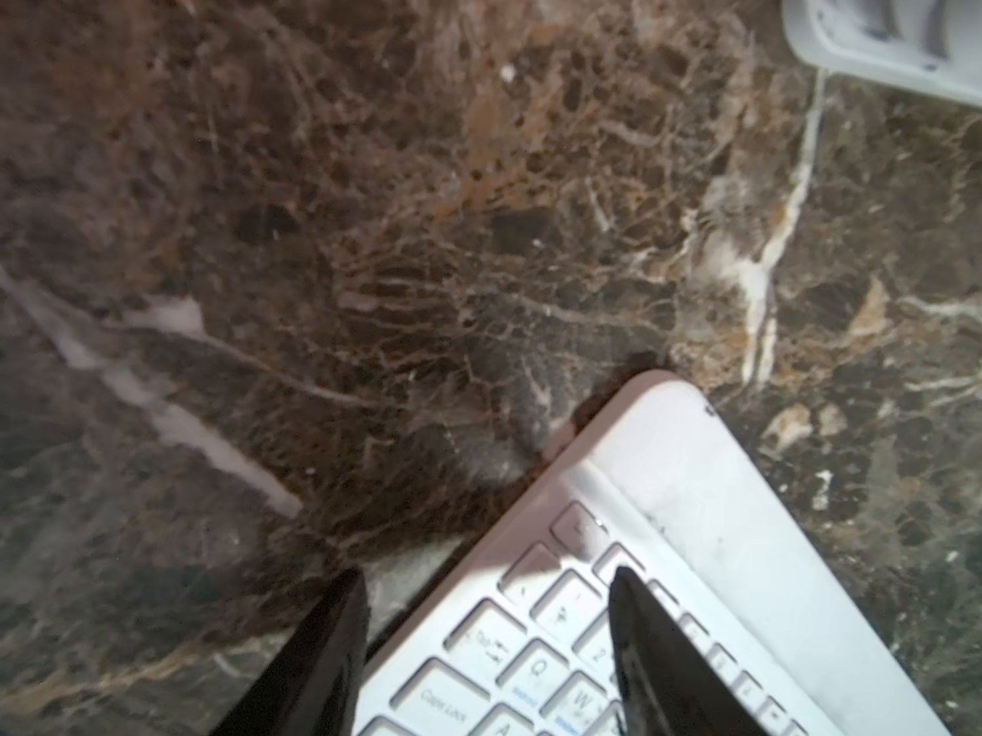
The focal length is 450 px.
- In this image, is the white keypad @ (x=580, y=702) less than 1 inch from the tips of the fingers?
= no
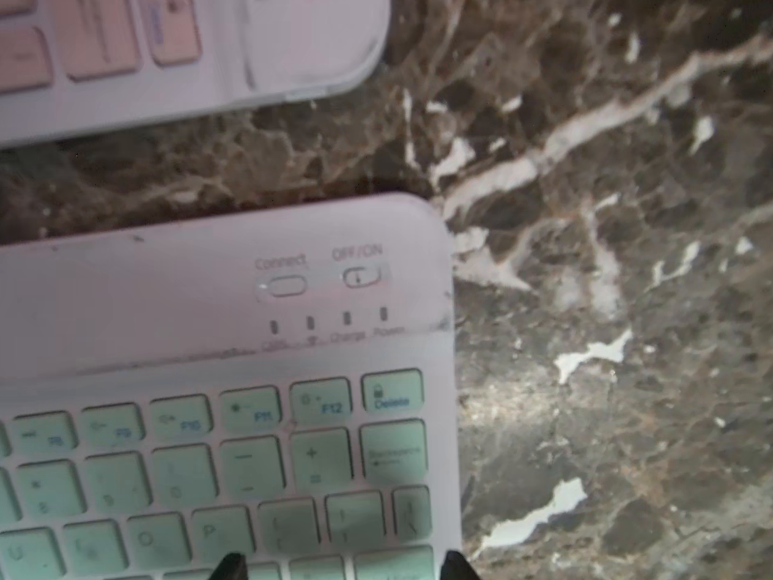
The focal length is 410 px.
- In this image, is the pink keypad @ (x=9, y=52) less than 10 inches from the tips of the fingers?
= yes
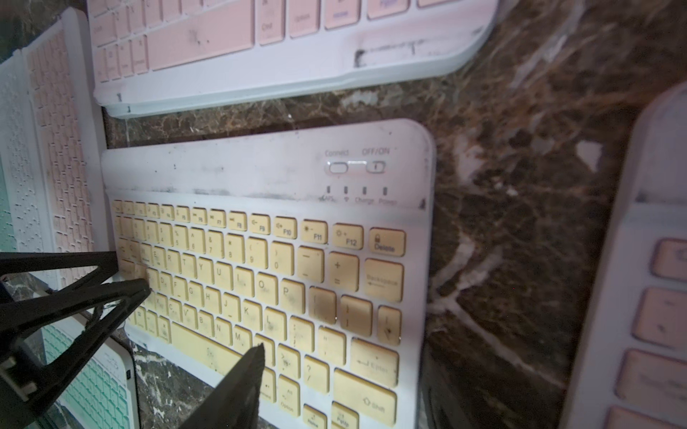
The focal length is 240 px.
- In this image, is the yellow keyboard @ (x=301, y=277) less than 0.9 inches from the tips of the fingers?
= no
